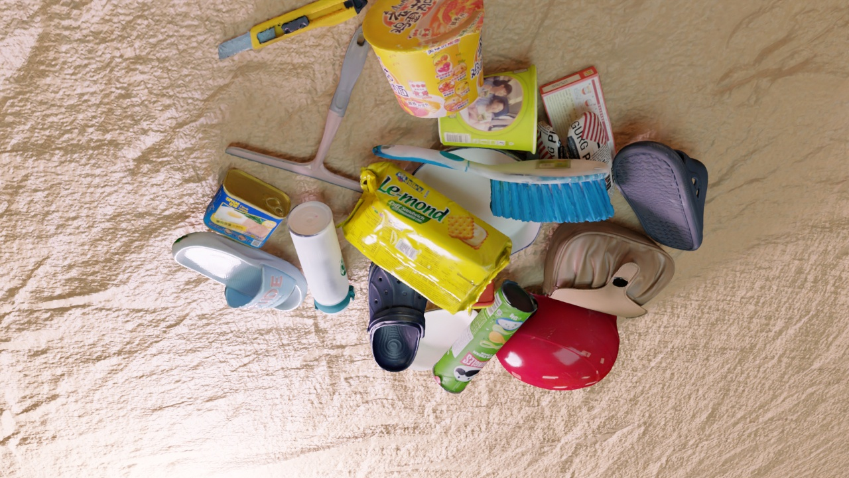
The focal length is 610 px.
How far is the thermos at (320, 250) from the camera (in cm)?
95.4
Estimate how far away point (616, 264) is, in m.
0.928
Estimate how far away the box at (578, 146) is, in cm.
83.8
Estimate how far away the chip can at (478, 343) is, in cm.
105.4
